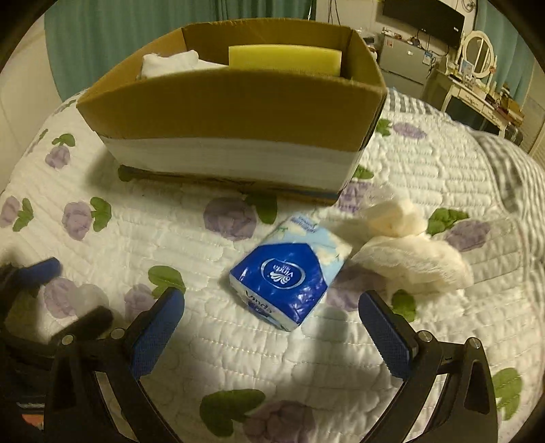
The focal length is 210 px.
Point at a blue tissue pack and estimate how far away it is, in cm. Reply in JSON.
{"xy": [282, 279], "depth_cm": 12.0}
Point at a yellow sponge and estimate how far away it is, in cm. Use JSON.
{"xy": [284, 57], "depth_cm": 14.3}
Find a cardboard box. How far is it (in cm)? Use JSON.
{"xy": [324, 116], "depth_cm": 9.1}
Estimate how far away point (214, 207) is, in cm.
17.9
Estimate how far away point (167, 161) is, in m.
0.14
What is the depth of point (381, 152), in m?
0.19
